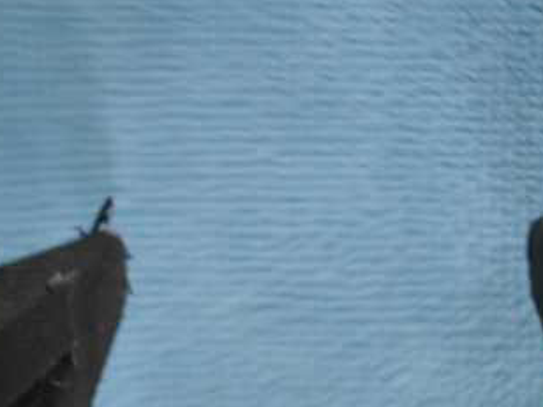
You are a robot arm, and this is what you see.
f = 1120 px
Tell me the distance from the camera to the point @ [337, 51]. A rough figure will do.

182 mm.

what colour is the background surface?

light blue

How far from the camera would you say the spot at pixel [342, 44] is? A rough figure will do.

182 mm.

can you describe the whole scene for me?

a rippled blue surface fills nearly the whole view, with faint wavy lines running across it. a dark, worn-looking gripper finger pokes in from the lower left with a small dark bit sticking up from its tip, and the edge of another dark shape shows at the right.

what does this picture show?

it shows dark gripper fingers at the left and right edges in front of a plain, rippled light blue surface.

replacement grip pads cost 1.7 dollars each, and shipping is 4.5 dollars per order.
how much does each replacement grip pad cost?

each replacement grip pad costs 1.7 dollars.

